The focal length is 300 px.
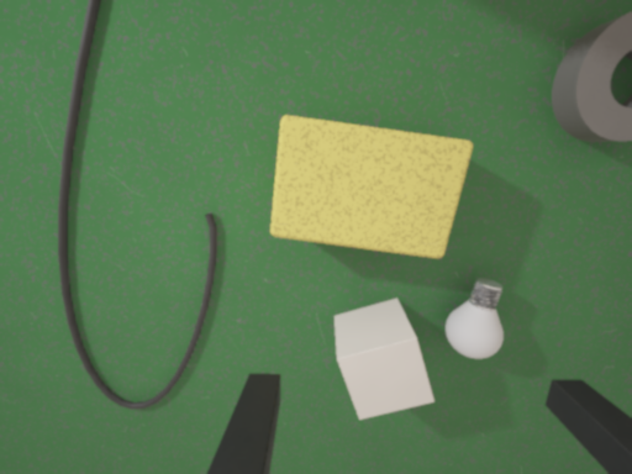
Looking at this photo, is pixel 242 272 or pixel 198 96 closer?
pixel 198 96

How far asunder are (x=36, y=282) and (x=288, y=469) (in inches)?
10.68

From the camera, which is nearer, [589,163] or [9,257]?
[589,163]

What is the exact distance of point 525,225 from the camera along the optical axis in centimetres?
21.0

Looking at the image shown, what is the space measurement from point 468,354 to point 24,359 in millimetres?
358

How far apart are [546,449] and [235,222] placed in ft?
1.107

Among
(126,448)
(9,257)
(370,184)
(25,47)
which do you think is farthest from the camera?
(126,448)

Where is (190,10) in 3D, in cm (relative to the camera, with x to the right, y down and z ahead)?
(-7.5, -13.6, 17.8)

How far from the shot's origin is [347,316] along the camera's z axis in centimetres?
22.6

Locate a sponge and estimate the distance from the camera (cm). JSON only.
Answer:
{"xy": [367, 187], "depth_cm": 16.5}

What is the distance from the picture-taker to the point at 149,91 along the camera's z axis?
0.191 metres

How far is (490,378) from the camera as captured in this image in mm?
247

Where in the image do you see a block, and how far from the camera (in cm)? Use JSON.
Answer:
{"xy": [380, 359], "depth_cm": 18.4}

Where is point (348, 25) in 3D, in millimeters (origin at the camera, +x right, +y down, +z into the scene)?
(20, -127, 178)

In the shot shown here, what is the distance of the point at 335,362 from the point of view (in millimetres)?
246

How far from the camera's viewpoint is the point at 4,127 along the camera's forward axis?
0.199 metres

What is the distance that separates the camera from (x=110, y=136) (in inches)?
7.85

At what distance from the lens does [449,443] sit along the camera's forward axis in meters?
0.267

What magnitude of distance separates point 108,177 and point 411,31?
0.723ft

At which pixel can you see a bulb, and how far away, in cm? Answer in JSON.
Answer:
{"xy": [477, 322], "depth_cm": 19.9}
